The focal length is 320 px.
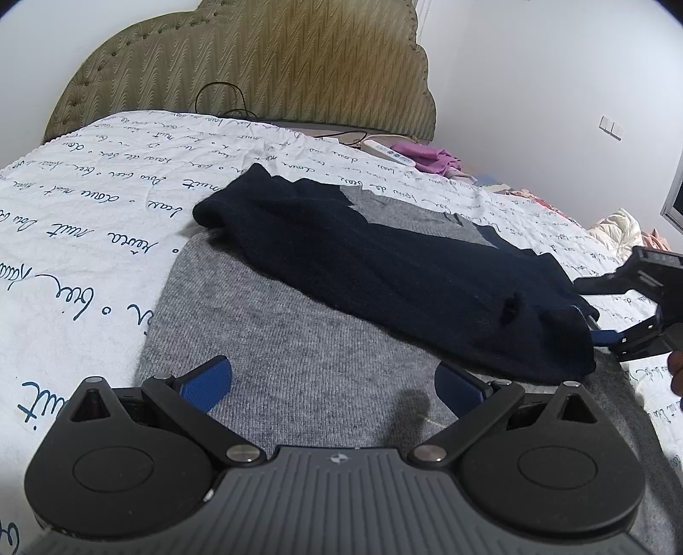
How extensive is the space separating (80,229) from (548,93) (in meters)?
2.353

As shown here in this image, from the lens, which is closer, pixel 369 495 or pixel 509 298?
pixel 369 495

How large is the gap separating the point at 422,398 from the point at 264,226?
15.8 cm

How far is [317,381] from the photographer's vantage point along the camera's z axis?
0.146 meters

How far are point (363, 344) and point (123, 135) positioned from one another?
19.20 inches

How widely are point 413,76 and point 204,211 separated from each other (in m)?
1.707

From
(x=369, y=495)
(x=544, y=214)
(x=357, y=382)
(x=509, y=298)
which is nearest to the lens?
(x=369, y=495)

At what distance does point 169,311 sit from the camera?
148mm

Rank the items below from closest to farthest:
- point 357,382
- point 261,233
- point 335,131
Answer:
point 357,382 → point 261,233 → point 335,131

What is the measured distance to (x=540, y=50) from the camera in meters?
1.336

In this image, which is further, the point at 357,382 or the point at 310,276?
the point at 310,276

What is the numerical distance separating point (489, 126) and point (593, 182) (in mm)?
802

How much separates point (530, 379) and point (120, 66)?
93.6 cm

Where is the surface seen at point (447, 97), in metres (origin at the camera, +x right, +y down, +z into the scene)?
(0.783, -1.351, 1.874)

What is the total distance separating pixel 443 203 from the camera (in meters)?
0.493

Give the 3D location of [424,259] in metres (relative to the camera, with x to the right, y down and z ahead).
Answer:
(0.075, -0.024, 0.268)

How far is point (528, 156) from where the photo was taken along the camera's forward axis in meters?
1.683

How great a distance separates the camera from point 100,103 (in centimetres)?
50.9

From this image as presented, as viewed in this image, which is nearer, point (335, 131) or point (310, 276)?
point (310, 276)

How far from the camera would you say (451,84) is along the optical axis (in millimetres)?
1822

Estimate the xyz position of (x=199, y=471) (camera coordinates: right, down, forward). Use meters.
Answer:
(-0.027, 0.037, 0.051)

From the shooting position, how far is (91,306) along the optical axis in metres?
0.136

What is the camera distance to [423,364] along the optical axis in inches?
6.91
